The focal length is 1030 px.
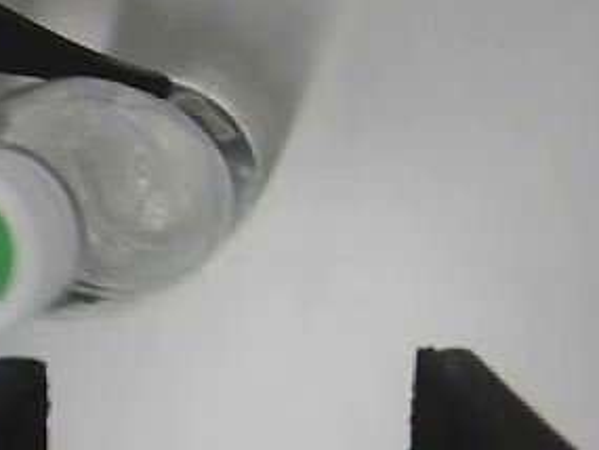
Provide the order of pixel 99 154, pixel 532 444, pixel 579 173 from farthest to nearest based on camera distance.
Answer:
pixel 579 173, pixel 99 154, pixel 532 444

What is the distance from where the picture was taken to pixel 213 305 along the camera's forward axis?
13.72 inches

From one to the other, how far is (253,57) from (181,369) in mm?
109

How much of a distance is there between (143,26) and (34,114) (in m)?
0.118

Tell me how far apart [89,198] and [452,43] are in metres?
0.152

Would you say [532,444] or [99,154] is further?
[99,154]

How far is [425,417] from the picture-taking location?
111mm

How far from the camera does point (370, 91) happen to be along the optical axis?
1.079 ft

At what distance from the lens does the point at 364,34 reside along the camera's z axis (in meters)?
0.325

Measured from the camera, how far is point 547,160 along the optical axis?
0.328 metres

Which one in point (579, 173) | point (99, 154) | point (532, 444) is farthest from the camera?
point (579, 173)

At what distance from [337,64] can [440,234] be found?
6.4cm

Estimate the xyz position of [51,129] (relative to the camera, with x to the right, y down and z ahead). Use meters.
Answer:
(-0.053, -0.021, 0.218)

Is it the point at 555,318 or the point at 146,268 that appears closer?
the point at 146,268

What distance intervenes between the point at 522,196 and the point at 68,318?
0.518ft

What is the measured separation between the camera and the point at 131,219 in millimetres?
225

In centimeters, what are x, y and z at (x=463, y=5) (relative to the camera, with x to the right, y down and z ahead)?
(5.0, -6.8, 32.1)

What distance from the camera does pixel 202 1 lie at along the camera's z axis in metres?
0.328

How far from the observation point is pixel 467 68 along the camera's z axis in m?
0.325

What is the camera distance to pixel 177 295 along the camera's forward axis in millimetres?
349

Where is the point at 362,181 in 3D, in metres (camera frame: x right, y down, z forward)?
(0.020, -0.014, 0.335)

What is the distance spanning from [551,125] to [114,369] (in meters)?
0.167
